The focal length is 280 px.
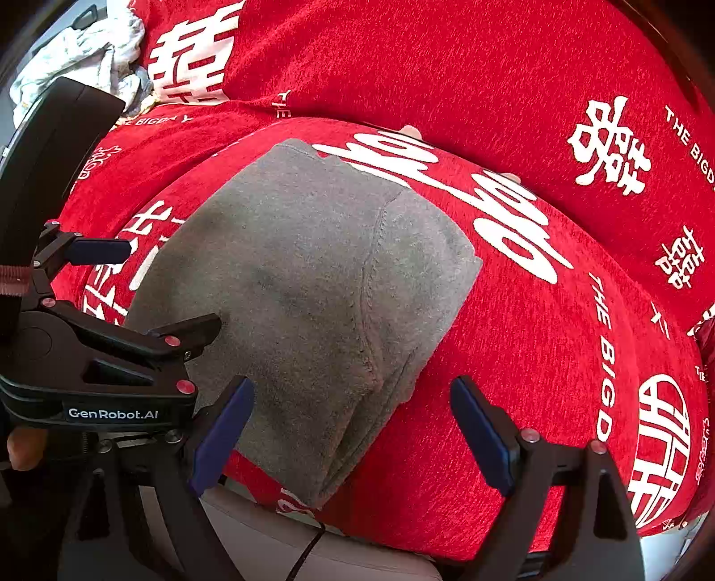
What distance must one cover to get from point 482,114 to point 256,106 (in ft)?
1.411

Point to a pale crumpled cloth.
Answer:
(85, 49)

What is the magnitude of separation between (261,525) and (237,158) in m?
0.436

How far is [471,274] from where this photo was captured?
0.659ft

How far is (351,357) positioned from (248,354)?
60 millimetres

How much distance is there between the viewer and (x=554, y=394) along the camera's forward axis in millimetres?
185

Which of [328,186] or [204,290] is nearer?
[204,290]

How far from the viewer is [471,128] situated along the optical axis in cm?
33.6

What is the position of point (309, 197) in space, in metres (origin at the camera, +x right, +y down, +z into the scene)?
(-0.033, -0.087, 0.208)

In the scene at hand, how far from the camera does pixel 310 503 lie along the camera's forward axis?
0.406 ft

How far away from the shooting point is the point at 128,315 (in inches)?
6.22

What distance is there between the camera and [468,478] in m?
0.158

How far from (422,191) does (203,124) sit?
1.460 feet

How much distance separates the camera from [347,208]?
206mm

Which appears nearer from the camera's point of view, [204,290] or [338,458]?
[338,458]

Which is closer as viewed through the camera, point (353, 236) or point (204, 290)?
point (204, 290)

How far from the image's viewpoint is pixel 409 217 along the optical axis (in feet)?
0.685

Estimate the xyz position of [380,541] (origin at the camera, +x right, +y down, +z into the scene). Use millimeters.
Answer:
(25, 195, 166)
